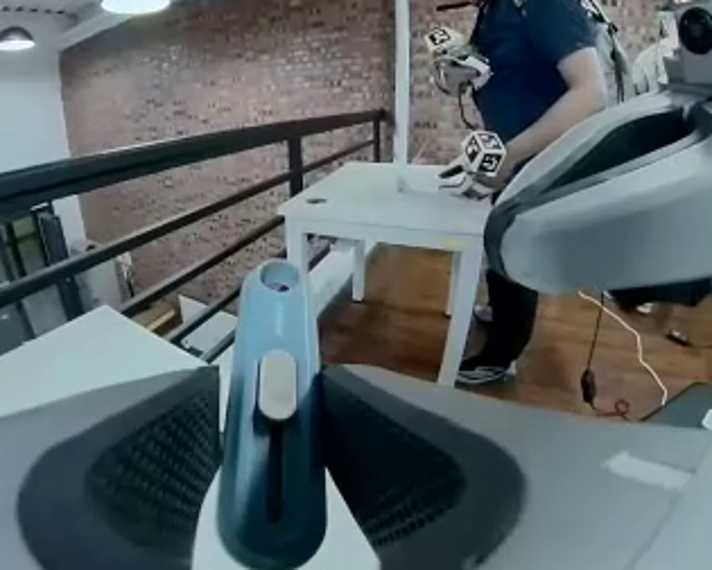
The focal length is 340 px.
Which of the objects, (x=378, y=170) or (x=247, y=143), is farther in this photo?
(x=378, y=170)

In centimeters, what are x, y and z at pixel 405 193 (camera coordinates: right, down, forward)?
(17.5, -30.4, 114.7)

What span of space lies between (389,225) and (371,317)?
104.3 centimetres

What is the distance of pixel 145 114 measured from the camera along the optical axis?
137.06 inches

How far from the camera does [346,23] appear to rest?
2.433 m

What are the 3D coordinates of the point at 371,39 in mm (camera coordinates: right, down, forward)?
(225, -2043, 2457)

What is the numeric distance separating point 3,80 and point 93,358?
6054mm

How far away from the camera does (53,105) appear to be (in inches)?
144.81

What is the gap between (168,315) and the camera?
4.578 meters

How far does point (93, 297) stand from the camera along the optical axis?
5.748m

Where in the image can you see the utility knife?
[274, 410]

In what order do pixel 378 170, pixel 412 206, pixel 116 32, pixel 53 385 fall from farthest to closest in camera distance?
1. pixel 116 32
2. pixel 378 170
3. pixel 412 206
4. pixel 53 385

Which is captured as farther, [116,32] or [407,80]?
[116,32]

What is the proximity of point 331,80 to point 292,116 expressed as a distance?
53.1 centimetres

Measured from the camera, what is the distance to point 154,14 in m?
2.783

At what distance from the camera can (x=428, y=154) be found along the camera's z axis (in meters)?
2.816

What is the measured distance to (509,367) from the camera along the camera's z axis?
5.273 ft

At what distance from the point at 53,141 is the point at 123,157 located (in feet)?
19.291
